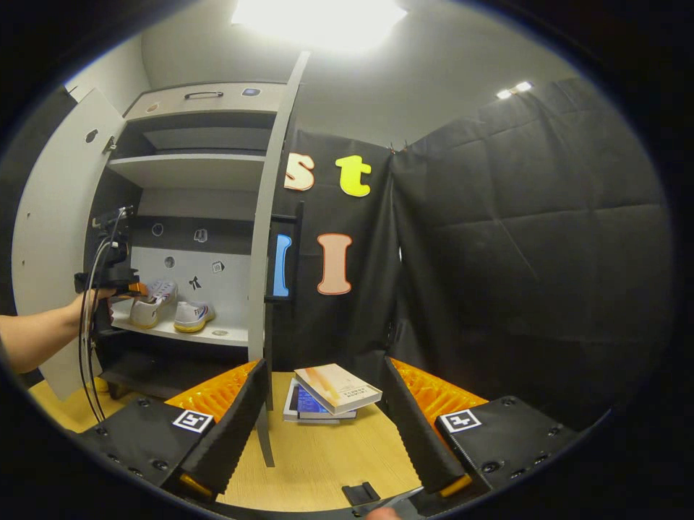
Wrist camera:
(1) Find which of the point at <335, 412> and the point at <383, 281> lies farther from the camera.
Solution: Looks like the point at <383, 281>.
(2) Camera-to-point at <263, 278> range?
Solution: Close to 217mm.
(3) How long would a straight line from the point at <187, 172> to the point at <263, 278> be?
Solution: The distance is about 539mm.
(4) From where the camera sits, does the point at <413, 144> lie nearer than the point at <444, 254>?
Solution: no
